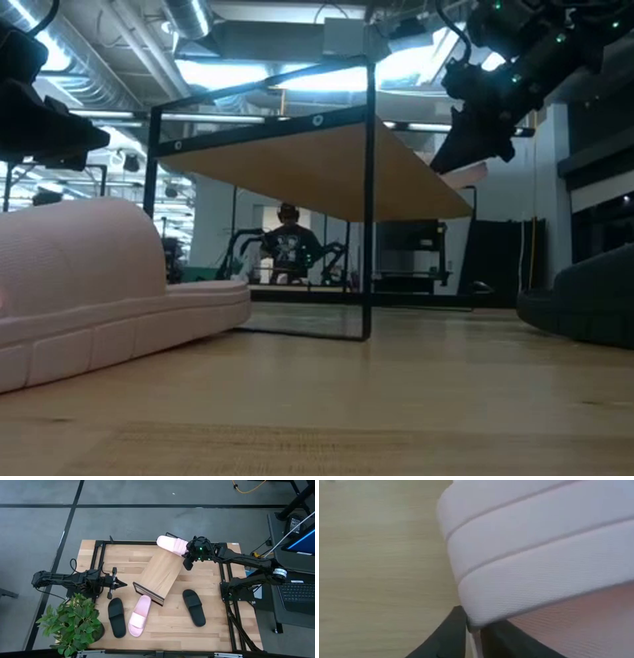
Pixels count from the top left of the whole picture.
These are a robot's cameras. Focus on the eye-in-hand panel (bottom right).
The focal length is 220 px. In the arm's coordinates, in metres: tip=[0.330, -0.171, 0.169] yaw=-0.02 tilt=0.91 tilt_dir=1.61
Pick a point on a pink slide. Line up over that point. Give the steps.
Pink slide: at (505, 577)
Spot straight below the gripper: (473, 625)
Offset right in the picture ≈ 0.015 m
Offset up in the picture ≈ 0.012 m
Picture right, in the arm's axes = (cos(yaw), sin(yaw)) = (cos(-0.02), sin(-0.02)) = (1.000, -0.020)
Picture up, in the arm's axes = (-sin(yaw), cos(yaw)) = (0.020, 1.000)
Move = offset right · picture right + offset up · picture up = 0.015 · (1.000, -0.020) + 0.012 · (0.020, 1.000) = (0.015, 0.012) m
New position = tip + move = (0.330, -0.171) + (0.015, 0.012) = (0.345, -0.159) m
Length of the move = √(0.015² + 0.012²) = 0.019 m
Lined up already (within 0.02 m)? 0.019 < 0.02, so yes
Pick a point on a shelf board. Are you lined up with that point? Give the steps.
Shelf board: at (338, 567)
Spot straight below the gripper: (473, 625)
Offset right in the picture ≈ -0.105 m
Offset up in the picture ≈ 0.064 m
Picture right, in the arm's axes = (cos(yaw), sin(yaw)) = (cos(-0.02), sin(-0.02)) = (1.000, -0.020)
Picture up, in the arm's axes = (-sin(yaw), cos(yaw)) = (0.020, 1.000)
Move = offset right · picture right + offset up · picture up = -0.105 · (1.000, -0.020) + 0.064 · (0.020, 1.000) = (-0.104, 0.066) m
New position = tip + move = (0.330, -0.171) + (-0.104, 0.066) = (0.226, -0.105) m
Length of the move = √((-0.104)² + 0.066²) = 0.123 m
Lined up (within 0.02 m)? 0.123 ≥ 0.02, so no
